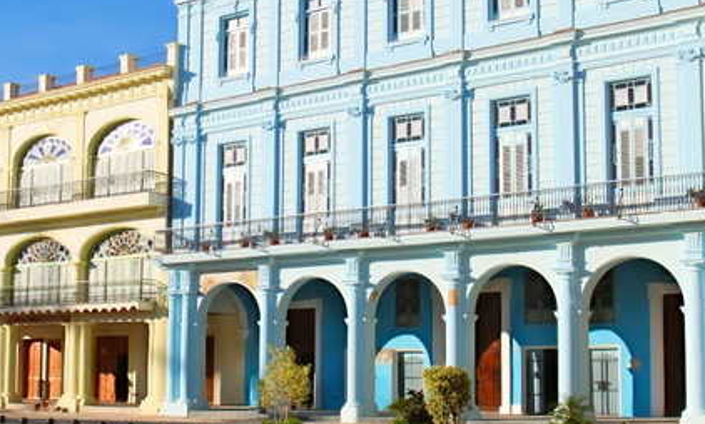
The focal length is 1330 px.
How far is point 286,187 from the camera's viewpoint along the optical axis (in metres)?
35.2

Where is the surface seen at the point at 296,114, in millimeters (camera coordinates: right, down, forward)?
(-1487, -2596, 35120)

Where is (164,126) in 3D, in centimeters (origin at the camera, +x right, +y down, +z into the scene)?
(-549, -251, 3853)

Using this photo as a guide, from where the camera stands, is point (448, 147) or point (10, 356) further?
point (10, 356)

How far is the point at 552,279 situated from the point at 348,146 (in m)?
6.98

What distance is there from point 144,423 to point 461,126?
10.8 m

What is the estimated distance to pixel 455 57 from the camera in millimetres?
31685

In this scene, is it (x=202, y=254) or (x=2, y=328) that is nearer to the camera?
(x=202, y=254)

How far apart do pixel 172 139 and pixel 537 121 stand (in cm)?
1205

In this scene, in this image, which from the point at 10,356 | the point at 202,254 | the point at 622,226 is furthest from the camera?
the point at 10,356

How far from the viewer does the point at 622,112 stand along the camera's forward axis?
29276 mm

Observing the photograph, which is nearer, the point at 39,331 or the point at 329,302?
the point at 329,302

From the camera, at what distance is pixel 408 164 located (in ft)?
108

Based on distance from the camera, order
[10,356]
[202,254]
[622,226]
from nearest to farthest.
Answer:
[622,226], [202,254], [10,356]

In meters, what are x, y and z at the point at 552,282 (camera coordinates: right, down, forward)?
(4.40, 1.56, 29.48)

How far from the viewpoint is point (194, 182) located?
37.3m

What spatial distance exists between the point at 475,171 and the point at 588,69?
373 cm

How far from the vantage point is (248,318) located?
126 ft

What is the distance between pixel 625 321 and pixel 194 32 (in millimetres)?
15071

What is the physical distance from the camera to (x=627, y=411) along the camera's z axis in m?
30.4

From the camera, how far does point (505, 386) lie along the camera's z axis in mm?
32311

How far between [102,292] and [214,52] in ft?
27.0

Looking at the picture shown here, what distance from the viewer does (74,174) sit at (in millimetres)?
41008
